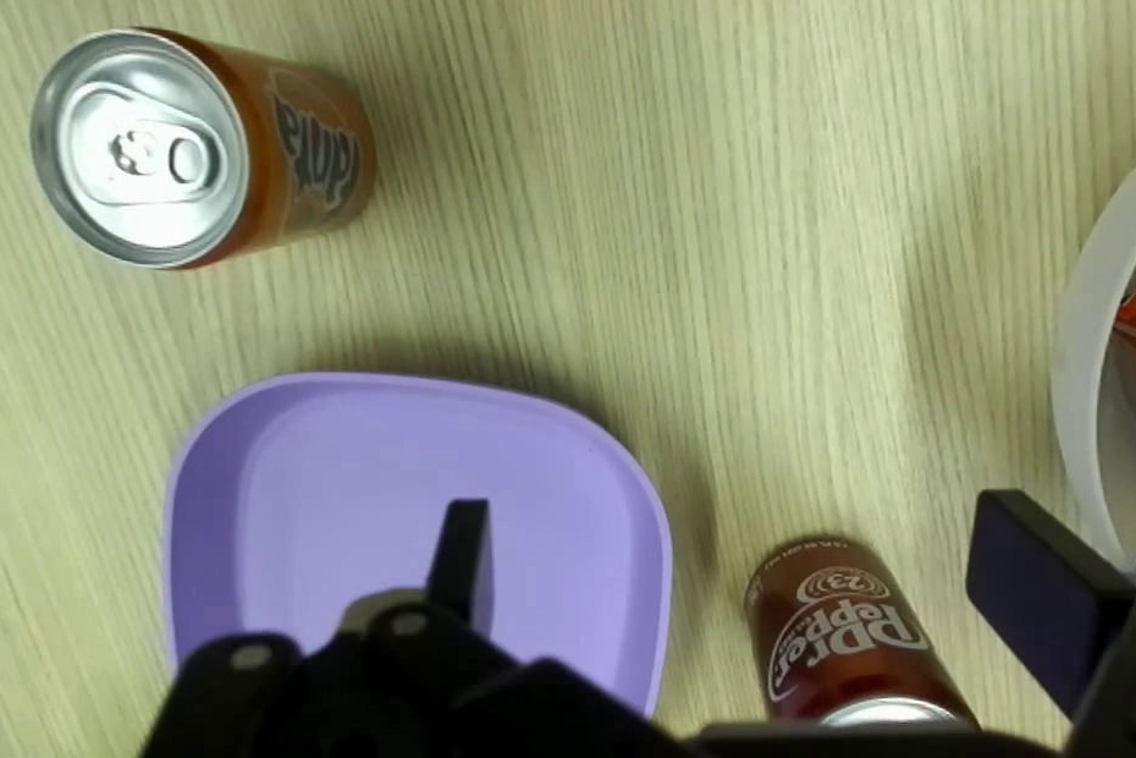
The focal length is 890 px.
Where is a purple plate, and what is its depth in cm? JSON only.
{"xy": [330, 460], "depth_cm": 33.9}
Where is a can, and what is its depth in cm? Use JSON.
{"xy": [199, 138], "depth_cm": 20.9}
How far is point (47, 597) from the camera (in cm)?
37.0
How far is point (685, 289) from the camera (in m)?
0.312
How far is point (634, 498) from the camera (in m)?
0.326
